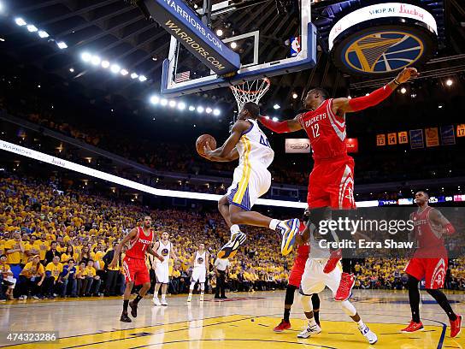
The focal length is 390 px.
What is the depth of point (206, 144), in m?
4.70
